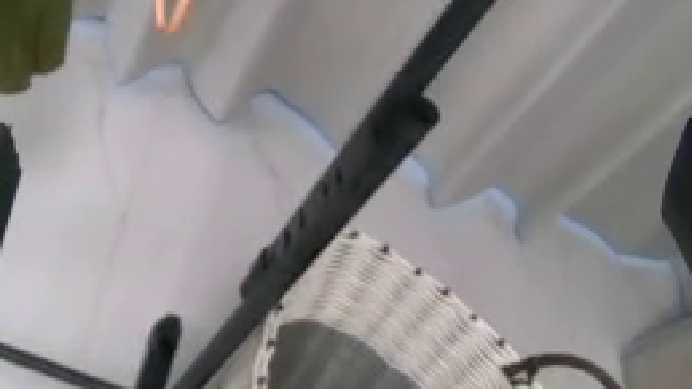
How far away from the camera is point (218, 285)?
129.4 centimetres

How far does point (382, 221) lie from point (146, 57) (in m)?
0.492

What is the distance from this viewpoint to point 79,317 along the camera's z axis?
46.03 inches

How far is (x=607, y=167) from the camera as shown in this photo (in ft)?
4.965

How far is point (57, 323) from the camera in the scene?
1153mm

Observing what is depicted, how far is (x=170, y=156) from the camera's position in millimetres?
1378

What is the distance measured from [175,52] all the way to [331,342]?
2.084ft

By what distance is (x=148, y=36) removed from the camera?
4.434 feet

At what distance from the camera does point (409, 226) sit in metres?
1.552

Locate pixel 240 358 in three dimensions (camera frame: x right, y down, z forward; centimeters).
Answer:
(-10.3, 15.3, 81.5)

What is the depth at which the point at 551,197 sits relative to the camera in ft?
5.307

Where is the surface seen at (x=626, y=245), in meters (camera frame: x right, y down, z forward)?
(0.553, 0.099, 1.784)

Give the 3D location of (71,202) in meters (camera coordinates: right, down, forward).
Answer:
(-0.412, 0.010, 1.260)

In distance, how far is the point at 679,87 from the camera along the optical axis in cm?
137.1
